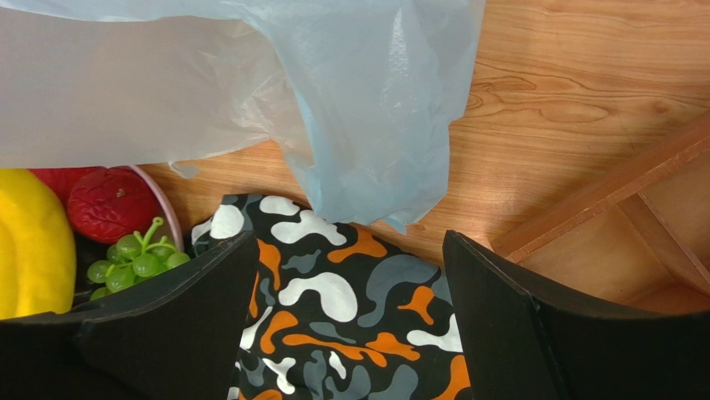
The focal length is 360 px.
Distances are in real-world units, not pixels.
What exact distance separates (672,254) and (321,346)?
0.818 ft

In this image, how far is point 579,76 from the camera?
251mm

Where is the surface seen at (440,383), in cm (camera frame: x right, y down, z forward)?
(6.8, 13.9, 26.7)

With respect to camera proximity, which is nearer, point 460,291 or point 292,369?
point 460,291

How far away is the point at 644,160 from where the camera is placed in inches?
8.87

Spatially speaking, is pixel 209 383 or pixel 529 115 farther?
pixel 529 115

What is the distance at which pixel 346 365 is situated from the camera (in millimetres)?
289

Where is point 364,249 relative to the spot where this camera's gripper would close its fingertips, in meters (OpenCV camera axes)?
(0.011, 0.022, 0.128)

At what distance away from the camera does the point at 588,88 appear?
9.85 inches

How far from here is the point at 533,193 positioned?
0.265 m

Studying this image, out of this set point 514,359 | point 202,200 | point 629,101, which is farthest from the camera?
point 202,200

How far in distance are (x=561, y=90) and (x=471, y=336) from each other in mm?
217

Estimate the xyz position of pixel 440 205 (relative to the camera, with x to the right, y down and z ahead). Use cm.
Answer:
(7.1, 0.5, 28.2)

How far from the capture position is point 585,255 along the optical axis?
256 mm

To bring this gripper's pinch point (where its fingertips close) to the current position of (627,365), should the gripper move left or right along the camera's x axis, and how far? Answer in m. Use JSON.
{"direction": "right", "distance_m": 0.042}

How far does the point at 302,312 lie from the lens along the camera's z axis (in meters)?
0.272

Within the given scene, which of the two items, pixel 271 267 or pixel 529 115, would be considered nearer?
pixel 529 115

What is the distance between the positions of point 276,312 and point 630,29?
32.4cm

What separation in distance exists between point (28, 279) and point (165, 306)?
0.263 meters

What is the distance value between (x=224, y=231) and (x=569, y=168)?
26.7 cm

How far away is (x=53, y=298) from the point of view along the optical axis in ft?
0.841

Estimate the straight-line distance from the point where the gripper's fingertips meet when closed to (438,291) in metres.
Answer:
0.143

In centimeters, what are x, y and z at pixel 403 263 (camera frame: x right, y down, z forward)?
(4.0, 4.9, 27.2)

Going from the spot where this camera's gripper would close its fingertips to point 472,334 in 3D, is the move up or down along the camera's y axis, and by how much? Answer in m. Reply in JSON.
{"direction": "down", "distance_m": 0.025}

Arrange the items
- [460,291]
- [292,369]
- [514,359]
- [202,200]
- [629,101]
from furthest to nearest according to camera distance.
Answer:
1. [202,200]
2. [292,369]
3. [629,101]
4. [460,291]
5. [514,359]

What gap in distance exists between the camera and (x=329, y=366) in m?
0.293

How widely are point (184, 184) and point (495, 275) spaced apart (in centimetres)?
31.0
